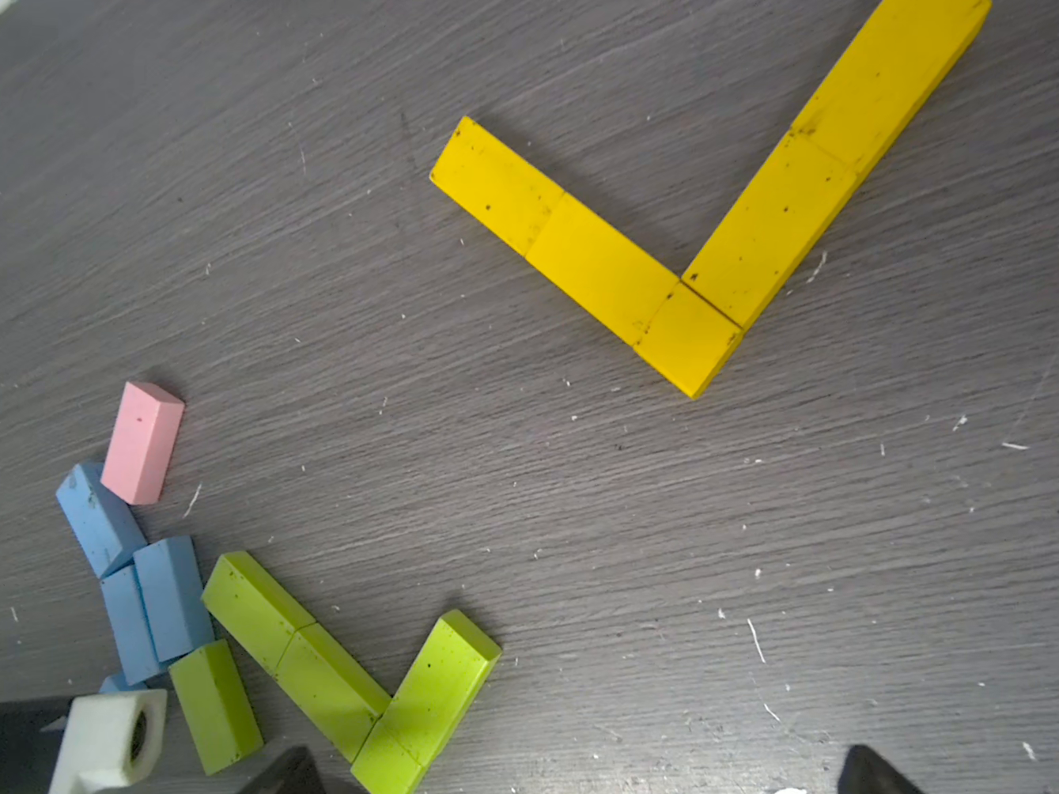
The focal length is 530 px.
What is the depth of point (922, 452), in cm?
19.0
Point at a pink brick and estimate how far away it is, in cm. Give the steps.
Location: (148, 421)
Opposite edges: (126, 501), (157, 387)
Apparent span = √((157 − 126)² + (501 − 387)²) = 118 px
Physical span ≈ 6.5 cm
Distance = focal length × physical span / apparent span = 530 × 6.5 / 118 = 29.2 cm
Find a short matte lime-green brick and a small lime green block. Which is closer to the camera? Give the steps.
Short matte lime-green brick: pixel (322, 675), depth ≈ 26.4 cm
Small lime green block: pixel (206, 678), depth ≈ 29.3 cm
Comparison: 26.4 < 29.3
Closer: short matte lime-green brick
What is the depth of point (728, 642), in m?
0.214
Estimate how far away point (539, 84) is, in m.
0.237
